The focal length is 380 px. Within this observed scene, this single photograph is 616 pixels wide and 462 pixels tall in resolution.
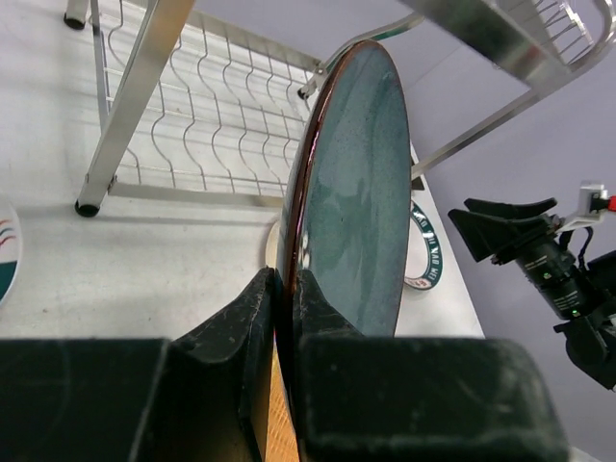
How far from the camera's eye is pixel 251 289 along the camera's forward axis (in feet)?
0.39

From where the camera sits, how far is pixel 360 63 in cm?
16.8

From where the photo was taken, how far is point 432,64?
2.985 feet

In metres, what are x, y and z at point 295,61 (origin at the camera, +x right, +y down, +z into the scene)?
(-0.010, -0.297, 0.644)

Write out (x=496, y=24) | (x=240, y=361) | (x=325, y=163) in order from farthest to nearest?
(x=496, y=24) → (x=325, y=163) → (x=240, y=361)

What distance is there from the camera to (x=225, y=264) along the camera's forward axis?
48.4 cm

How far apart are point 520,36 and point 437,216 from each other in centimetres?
59.8

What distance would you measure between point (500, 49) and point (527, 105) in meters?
0.15

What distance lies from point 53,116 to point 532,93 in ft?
1.73

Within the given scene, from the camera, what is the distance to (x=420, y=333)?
0.66 metres

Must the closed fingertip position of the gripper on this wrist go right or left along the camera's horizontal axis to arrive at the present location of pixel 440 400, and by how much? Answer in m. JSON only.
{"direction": "right", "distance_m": 0.017}

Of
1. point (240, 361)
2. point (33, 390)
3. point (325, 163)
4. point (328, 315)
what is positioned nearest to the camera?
point (33, 390)

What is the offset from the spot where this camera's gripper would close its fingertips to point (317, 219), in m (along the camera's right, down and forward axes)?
(0.013, -0.024, 0.032)

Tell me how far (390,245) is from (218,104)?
43.0cm

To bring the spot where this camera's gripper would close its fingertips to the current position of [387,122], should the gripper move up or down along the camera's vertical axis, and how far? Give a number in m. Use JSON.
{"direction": "up", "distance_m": 0.081}

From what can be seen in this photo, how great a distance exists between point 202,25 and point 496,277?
74.8cm

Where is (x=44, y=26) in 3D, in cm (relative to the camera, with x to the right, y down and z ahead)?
(-31.2, -25.4, 45.6)

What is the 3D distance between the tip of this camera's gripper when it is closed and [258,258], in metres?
0.37

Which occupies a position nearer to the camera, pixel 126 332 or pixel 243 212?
pixel 126 332

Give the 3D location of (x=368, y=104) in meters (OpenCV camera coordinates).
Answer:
(0.034, -0.067, 0.193)

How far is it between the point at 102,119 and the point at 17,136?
84 millimetres

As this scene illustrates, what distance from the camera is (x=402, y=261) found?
0.898 ft

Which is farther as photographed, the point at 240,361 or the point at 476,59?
the point at 476,59

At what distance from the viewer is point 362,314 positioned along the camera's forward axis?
0.777ft

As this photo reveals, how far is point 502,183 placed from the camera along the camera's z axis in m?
0.81

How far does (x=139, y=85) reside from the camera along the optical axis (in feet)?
0.87
